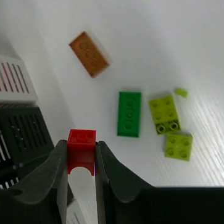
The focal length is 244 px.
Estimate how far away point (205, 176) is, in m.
0.319
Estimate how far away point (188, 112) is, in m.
0.323
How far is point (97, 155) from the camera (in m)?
0.119
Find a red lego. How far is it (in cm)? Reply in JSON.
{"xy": [82, 142], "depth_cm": 14.0}
